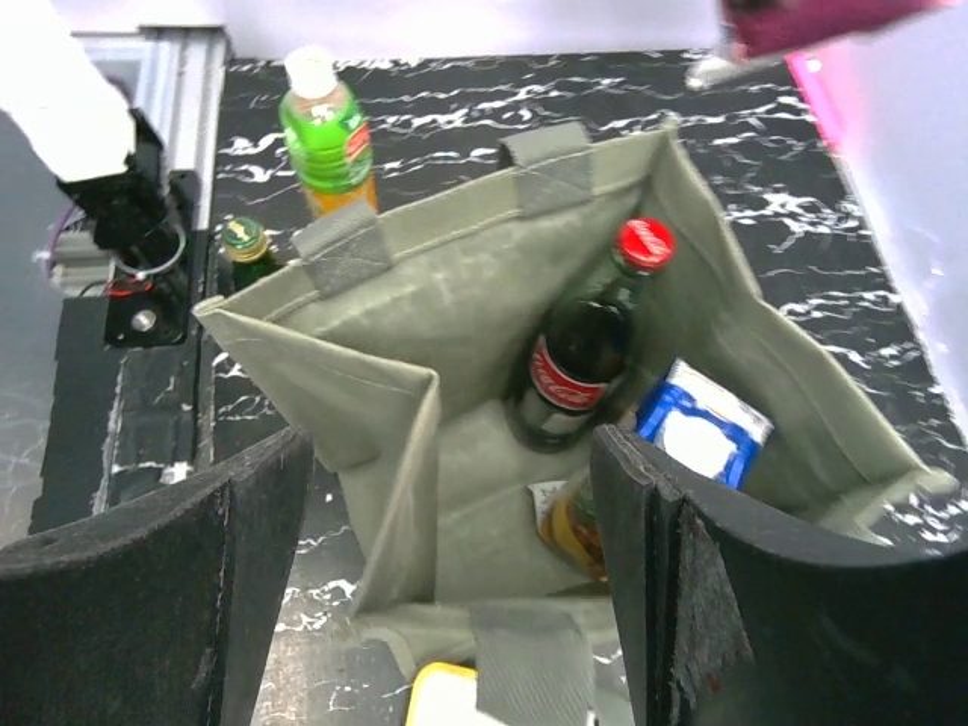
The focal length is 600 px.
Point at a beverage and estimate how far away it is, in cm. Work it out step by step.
Position in the image: (321, 114)
Opposite edges: (286, 140), (366, 121)
Apparent span = √((366 − 286)² + (140 − 121)²) = 82 px
Physical span ≈ 6.0 cm
Distance = focal length × physical span ÷ apparent span = 600 × 6.0 ÷ 82 = 43.9 cm
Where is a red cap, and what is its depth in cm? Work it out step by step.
Position in the image: (646, 242)
Opposite edges: (620, 231), (671, 256)
Apparent span = √((671 − 620)² + (256 − 231)²) = 57 px
Physical span ≈ 2.7 cm
Distance = focal length × physical span ÷ apparent span = 600 × 2.7 ÷ 57 = 28.4 cm
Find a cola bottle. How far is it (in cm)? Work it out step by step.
Position in the image: (569, 366)
Opposite edges: (550, 309), (629, 355)
Apparent span = √((629 − 550)² + (355 − 309)²) = 91 px
Physical span ≈ 5.8 cm
Distance = focal length × physical span ÷ apparent span = 600 × 5.8 ÷ 91 = 38.2 cm
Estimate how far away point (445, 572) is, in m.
0.483
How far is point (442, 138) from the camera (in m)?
0.662
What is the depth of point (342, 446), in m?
0.413
